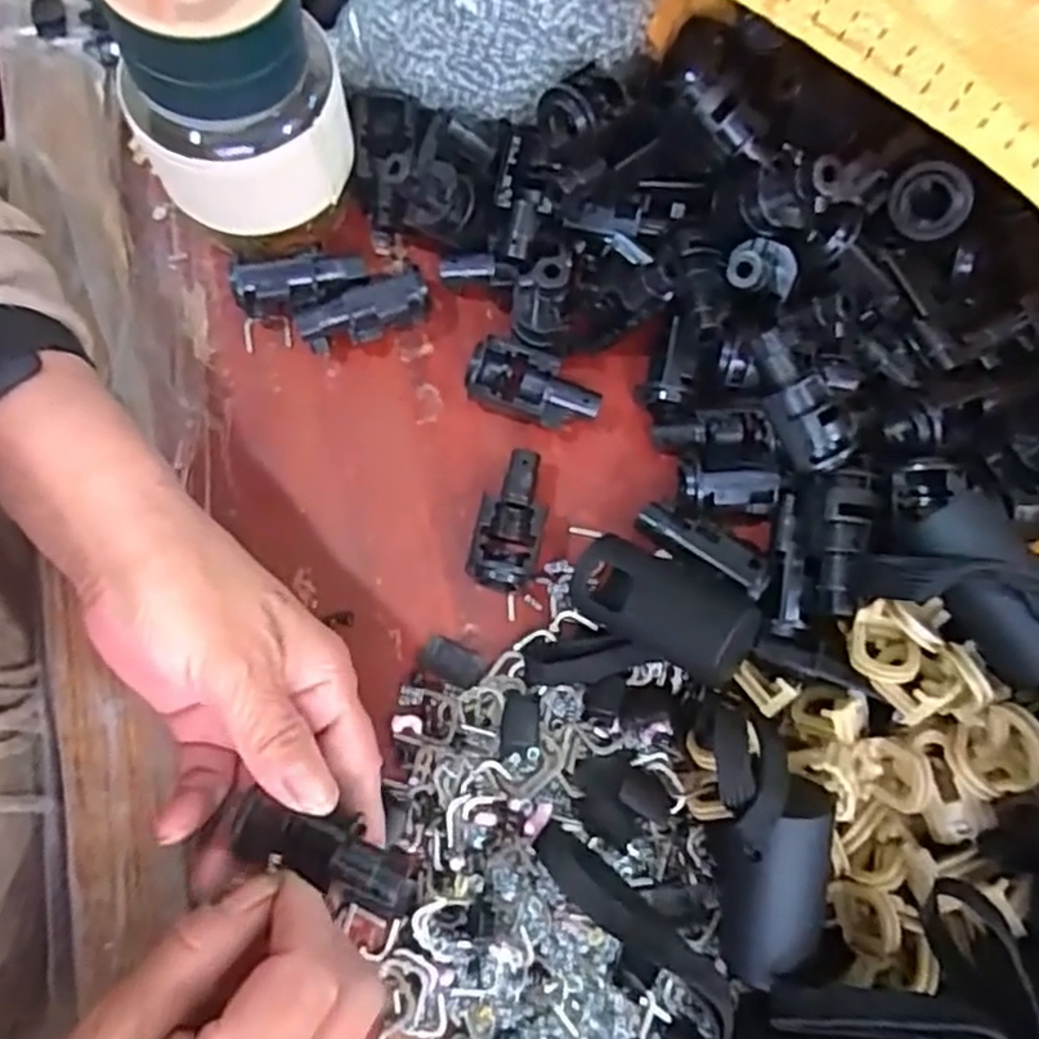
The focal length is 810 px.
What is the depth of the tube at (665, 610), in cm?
29.0
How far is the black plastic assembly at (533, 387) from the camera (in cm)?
32.5
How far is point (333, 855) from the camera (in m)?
0.234
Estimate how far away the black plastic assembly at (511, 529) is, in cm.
30.9
